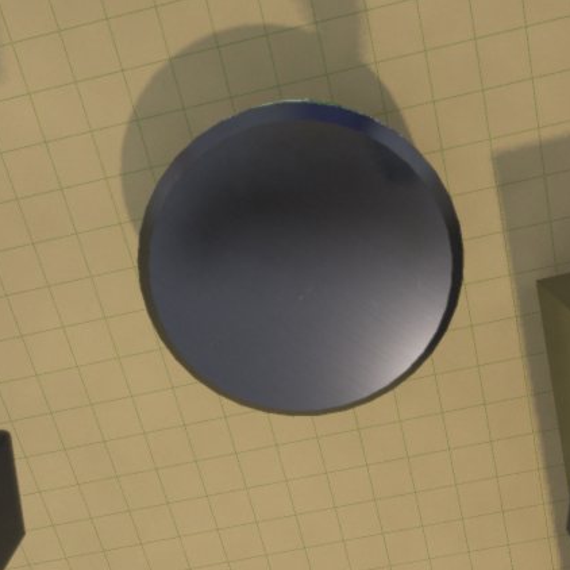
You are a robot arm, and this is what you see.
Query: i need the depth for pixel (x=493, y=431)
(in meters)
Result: 0.209 meters
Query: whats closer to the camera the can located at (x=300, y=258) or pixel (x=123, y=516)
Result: The can located at (x=300, y=258)
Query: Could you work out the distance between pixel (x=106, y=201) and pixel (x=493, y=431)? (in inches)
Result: 5.7 inches
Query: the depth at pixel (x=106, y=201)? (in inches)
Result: 7.5 inches
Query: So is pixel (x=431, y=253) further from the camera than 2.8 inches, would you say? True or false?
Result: True
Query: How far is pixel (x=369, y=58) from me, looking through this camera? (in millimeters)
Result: 175 millimeters
